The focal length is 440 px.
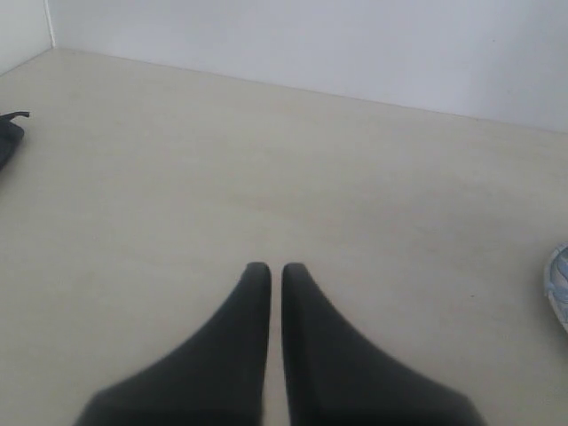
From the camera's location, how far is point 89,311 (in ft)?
1.02

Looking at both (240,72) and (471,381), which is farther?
(240,72)

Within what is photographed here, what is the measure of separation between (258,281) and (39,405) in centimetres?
23.0

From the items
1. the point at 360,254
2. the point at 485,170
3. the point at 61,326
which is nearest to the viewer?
the point at 61,326

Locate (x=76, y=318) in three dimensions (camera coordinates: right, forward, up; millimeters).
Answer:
(-143, 306, -87)

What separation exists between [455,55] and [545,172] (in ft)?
0.64

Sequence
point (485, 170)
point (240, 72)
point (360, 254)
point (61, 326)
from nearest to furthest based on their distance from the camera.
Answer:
point (61, 326)
point (360, 254)
point (485, 170)
point (240, 72)

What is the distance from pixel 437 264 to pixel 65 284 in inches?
12.21

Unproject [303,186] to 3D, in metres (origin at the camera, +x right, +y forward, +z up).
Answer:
(0.022, 0.470, 0.007)

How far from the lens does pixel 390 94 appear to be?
2.141ft

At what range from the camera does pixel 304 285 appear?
4.06 inches

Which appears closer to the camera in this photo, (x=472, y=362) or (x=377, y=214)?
(x=472, y=362)

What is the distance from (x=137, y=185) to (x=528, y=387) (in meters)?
0.37

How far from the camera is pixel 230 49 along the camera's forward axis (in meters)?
0.65

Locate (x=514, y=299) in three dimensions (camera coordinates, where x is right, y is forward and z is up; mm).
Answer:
(196, 372, -90)

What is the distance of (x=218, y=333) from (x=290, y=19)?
0.59 m

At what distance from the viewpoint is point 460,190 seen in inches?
19.72

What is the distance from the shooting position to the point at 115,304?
0.32 metres

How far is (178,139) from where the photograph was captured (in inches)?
20.31

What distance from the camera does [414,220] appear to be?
0.45m

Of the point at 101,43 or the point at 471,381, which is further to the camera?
the point at 101,43

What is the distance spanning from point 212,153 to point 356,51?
269mm

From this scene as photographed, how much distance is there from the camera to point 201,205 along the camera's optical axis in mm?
423
